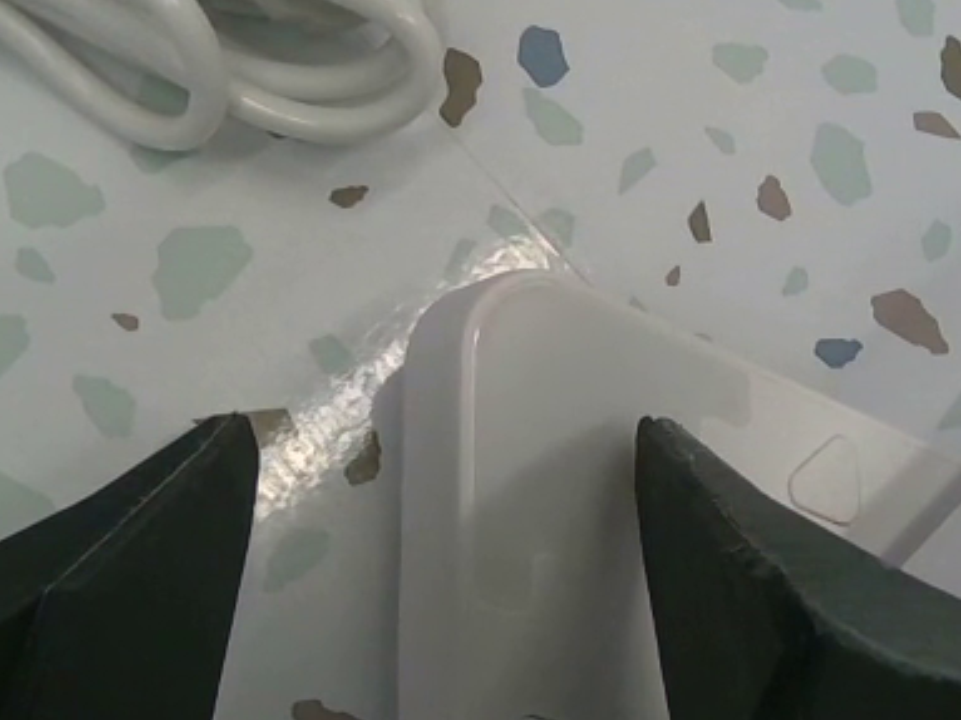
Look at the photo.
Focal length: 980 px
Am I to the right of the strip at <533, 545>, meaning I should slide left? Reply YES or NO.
NO

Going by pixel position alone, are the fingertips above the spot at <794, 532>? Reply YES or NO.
YES

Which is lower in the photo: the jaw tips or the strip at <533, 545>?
the strip at <533, 545>

